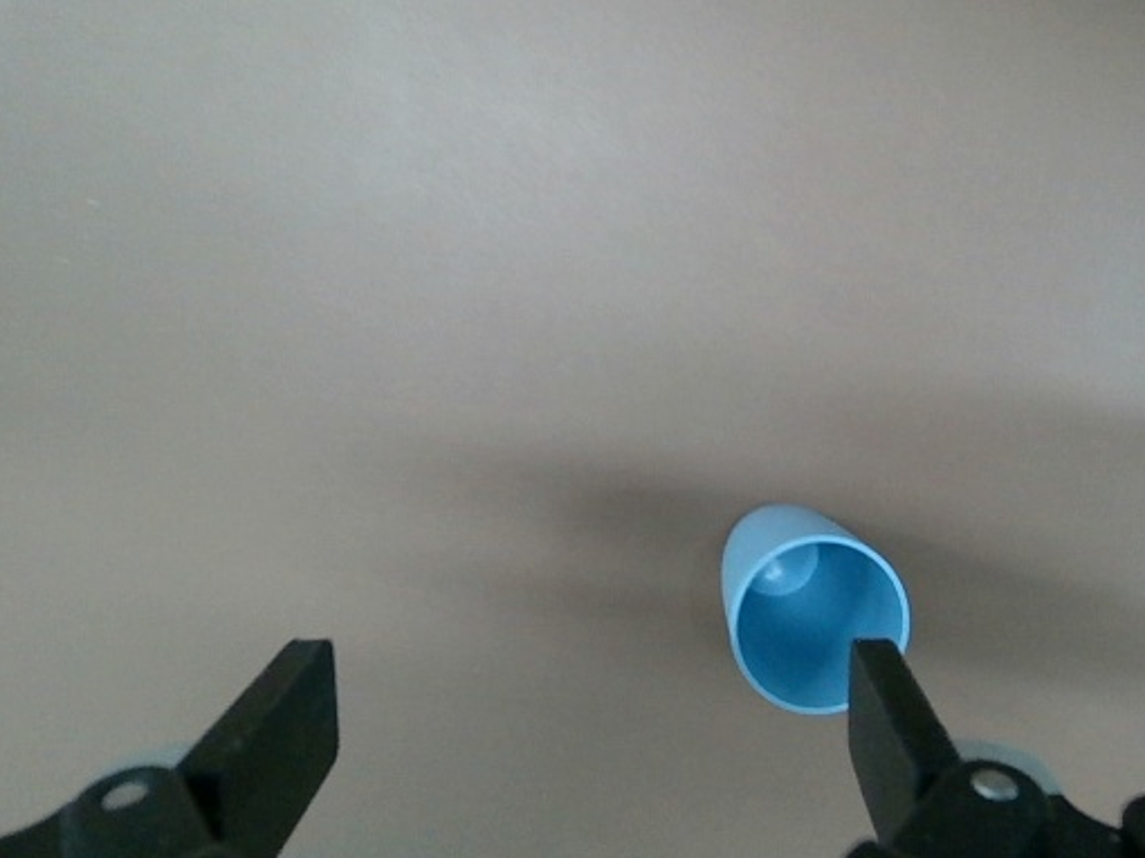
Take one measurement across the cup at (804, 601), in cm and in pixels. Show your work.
True size ~ 8.8 cm
Edges: (739, 665), (864, 544)
Size in pixels = sqrt((864 - 739)**2 + (665 - 544)**2) = 174 px
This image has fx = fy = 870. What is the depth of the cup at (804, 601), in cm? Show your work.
Depth = focal length * true size / size in pixels = 870 * 8.8 / 174 = 44.0 cm
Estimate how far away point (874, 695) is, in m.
0.131
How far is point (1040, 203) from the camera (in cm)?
47.2
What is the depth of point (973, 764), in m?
0.109
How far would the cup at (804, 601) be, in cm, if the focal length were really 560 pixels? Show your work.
Depth = focal length * true size / size in pixels = 560 * 8.8 / 174 = 28.3 cm
